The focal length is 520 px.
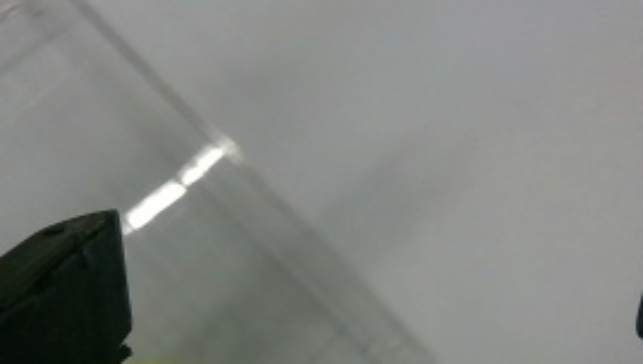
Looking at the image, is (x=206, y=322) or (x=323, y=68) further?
(x=323, y=68)

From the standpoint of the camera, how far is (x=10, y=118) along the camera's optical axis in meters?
0.242

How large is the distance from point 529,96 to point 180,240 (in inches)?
7.35

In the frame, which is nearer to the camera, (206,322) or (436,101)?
(206,322)

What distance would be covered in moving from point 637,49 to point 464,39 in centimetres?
9.7

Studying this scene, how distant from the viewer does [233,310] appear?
225 mm

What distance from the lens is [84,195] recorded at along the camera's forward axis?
235 millimetres

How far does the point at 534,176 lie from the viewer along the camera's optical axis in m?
0.254

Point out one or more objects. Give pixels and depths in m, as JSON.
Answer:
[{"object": "tray", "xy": [331, 358], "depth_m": 0.222}]

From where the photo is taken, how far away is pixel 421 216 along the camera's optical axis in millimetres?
244

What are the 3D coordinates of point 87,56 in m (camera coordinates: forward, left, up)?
(0.254, 0.112, 0.059)

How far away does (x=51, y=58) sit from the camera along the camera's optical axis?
252 millimetres

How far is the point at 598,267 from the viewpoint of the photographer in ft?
0.798

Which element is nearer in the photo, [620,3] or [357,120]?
[357,120]

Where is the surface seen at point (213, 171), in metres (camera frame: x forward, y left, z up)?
(0.242, 0.050, 0.005)

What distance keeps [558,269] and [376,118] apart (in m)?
0.113

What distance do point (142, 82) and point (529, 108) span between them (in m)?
0.192

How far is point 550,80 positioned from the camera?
0.887 ft
